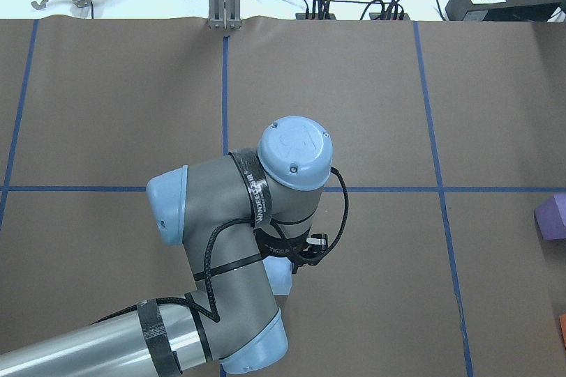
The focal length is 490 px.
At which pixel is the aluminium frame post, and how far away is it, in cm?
(224, 13), 99.0 cm
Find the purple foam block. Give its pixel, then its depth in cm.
(562, 216), 82.2 cm
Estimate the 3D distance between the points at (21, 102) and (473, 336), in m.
0.934
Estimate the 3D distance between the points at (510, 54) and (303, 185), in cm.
80.4
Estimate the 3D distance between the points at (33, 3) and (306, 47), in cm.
68.8
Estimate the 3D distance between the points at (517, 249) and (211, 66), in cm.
67.6
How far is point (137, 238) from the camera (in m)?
0.863
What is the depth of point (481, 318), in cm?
82.0
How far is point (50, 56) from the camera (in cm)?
98.7
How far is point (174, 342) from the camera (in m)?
0.475
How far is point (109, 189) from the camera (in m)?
0.898
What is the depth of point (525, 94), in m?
0.981
